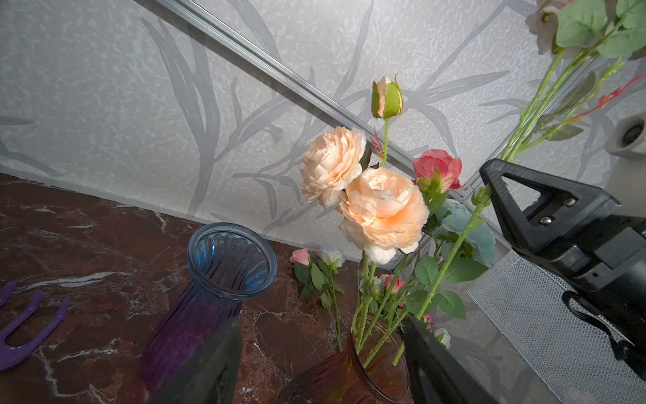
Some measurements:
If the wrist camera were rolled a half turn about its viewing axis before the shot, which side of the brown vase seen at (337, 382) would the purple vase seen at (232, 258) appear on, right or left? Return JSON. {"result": "right"}
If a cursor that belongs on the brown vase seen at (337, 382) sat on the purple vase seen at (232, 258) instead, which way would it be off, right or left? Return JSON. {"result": "left"}
